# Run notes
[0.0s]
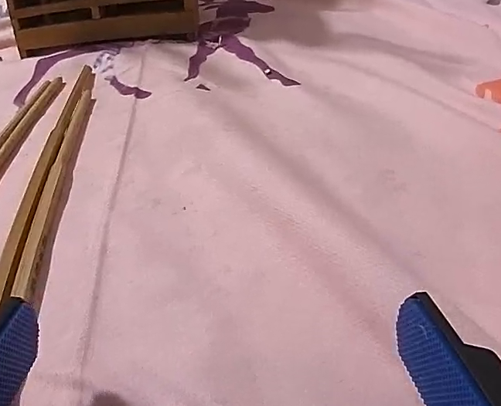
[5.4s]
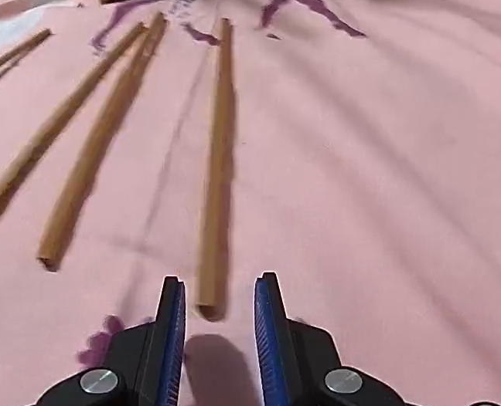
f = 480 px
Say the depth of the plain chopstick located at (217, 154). 190 mm
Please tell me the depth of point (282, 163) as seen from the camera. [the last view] 182 mm
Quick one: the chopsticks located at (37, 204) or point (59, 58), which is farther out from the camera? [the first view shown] point (59, 58)
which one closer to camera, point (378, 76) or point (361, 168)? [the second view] point (361, 168)
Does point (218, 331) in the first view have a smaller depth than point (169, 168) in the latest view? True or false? true
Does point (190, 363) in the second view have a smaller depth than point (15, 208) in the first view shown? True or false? true
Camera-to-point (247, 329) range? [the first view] 139 mm
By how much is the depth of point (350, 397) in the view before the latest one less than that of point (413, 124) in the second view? 71 mm
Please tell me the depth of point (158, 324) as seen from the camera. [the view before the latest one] 142 mm
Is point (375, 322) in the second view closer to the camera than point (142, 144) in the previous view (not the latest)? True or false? true
